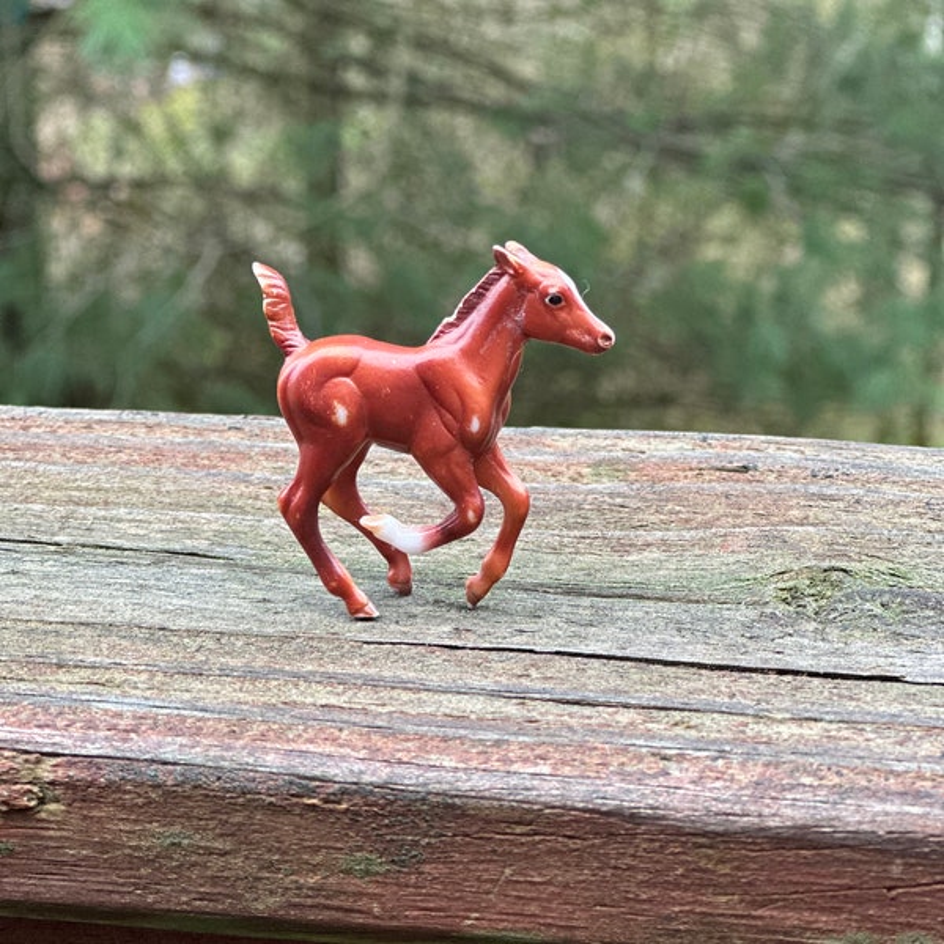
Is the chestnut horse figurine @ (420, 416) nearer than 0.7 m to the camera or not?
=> yes
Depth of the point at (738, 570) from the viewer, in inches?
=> 13.0 in
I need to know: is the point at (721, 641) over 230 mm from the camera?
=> yes
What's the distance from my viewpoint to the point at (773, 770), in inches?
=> 10.3 in
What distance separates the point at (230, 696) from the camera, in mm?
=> 279 mm
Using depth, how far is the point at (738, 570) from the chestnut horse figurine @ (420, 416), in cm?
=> 6.3 cm
